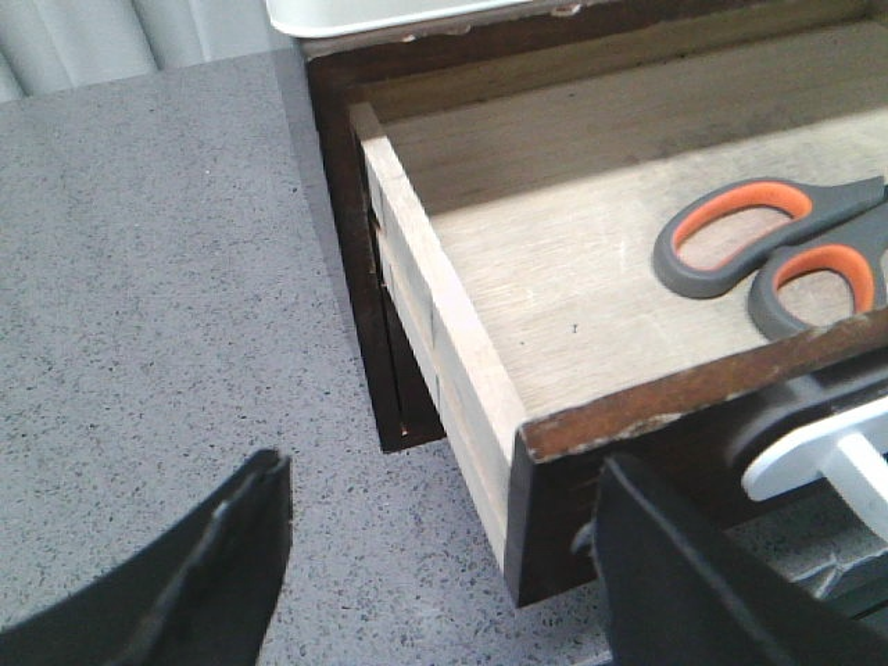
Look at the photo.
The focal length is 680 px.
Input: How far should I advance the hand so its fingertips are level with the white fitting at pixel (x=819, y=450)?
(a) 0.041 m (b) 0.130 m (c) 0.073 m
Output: a
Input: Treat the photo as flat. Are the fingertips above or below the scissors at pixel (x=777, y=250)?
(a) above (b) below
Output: b
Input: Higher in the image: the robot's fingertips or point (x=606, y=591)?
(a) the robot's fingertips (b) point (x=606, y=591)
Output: a
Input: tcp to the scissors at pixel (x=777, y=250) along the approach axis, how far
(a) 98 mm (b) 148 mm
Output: b
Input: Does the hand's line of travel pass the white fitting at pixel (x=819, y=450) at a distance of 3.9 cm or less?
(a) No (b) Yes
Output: a
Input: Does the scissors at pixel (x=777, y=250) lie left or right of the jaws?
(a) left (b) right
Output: b
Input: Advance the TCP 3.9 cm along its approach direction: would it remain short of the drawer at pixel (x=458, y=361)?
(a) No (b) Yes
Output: b
